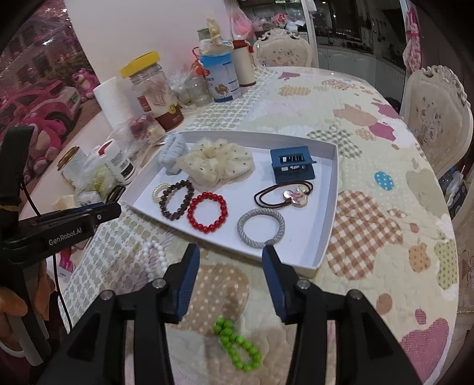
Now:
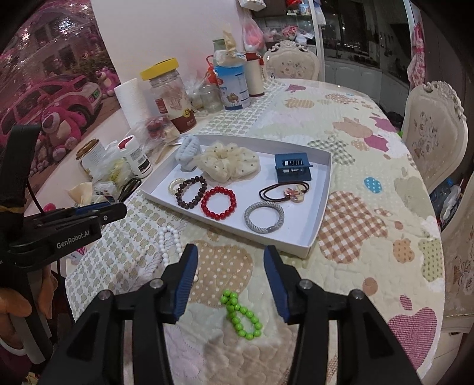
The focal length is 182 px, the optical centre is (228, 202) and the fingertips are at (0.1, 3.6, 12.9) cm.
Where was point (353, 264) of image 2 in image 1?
[366, 280]
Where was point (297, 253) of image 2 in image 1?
[302, 272]
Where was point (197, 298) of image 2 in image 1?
[187, 326]
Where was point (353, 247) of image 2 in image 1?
[367, 259]
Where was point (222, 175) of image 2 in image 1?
[209, 178]
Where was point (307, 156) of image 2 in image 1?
[308, 149]
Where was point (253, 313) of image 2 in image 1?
[251, 343]
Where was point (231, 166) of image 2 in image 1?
[220, 167]
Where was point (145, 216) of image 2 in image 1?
[129, 229]
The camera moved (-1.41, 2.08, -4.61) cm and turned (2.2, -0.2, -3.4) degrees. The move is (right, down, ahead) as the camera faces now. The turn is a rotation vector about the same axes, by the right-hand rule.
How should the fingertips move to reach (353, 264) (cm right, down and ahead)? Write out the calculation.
Same point in image 1: (366, 280)
Lens distortion: too large to triangulate
Estimated depth ≈ 19.2 cm
Right of the camera ≈ 17.0 cm
Down from the camera ≈ 8.4 cm
Offset = (right, down, depth) − fingertips = (17.0, 8.4, 19.2) − (0.1, 3.6, 12.9) = (16.9, 4.8, 6.3) cm
Would the fingertips close on that exact spot? no
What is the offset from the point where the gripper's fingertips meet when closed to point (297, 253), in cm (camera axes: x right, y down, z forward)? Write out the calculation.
Same point in image 1: (302, 272)
Lens distortion: too large to triangulate
Estimated depth ≈ 21.5 cm
Right of the camera ≈ 8.9 cm
Down from the camera ≈ 6.5 cm
Offset = (right, down, depth) − fingertips = (8.9, 6.5, 21.5) − (0.1, 3.6, 12.9) = (8.8, 2.9, 8.6) cm
Would the fingertips close on that exact spot? no
